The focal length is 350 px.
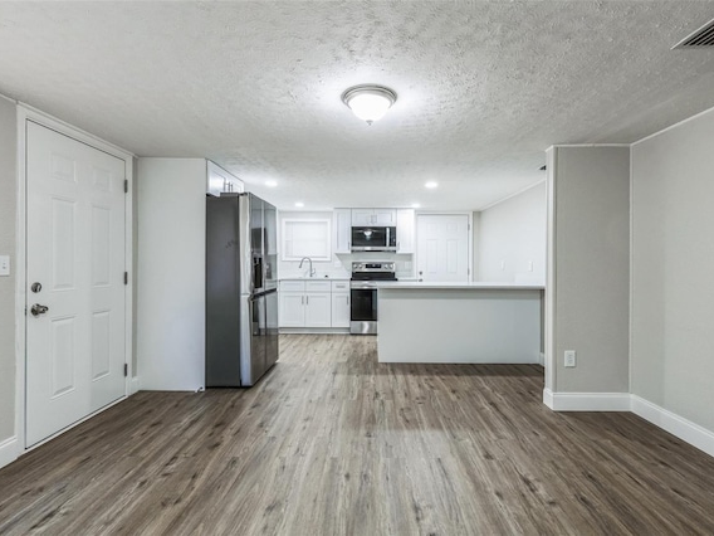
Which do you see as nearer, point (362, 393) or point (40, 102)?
point (40, 102)

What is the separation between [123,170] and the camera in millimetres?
3206

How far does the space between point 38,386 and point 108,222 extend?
1345 mm

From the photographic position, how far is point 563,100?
2097 mm

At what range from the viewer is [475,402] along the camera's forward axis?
3.08 meters

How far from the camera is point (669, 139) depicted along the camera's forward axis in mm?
2492

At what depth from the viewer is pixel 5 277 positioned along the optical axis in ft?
7.20

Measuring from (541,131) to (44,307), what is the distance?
3735 millimetres

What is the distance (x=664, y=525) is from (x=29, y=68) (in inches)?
150

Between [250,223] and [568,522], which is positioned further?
[250,223]

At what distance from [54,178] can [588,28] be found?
10.8 feet

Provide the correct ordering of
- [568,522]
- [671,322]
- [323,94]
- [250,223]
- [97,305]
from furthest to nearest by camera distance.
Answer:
1. [250,223]
2. [97,305]
3. [671,322]
4. [323,94]
5. [568,522]

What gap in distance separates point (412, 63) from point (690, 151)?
2.10 m

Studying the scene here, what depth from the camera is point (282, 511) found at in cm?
173

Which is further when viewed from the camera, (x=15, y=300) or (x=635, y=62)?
(x=15, y=300)

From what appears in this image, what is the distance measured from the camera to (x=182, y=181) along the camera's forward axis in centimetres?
340

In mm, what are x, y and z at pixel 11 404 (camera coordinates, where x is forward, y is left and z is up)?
(2227, 2128, -842)

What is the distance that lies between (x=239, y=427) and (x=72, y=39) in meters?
2.47

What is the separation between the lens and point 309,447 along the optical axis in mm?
2347

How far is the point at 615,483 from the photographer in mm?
1909

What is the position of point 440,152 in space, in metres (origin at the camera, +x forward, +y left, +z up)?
(3.13, -0.75, 1.03)

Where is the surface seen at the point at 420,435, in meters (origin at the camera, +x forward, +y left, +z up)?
(2.47, -0.45, -1.19)

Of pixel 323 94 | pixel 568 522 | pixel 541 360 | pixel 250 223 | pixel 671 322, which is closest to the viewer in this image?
pixel 568 522
